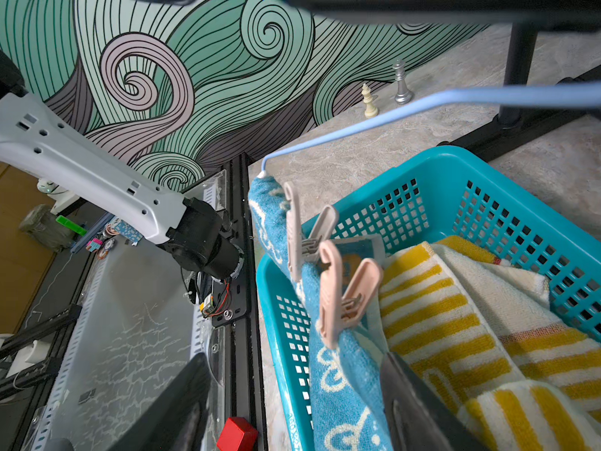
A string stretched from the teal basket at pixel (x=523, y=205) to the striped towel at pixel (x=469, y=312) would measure 10 centimetres.
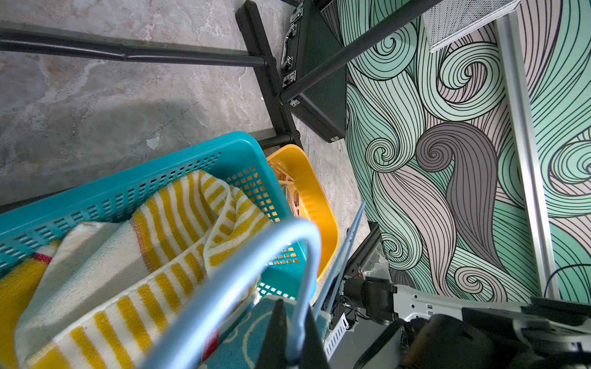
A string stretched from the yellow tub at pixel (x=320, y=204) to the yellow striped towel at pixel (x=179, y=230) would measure 30 centimetres.
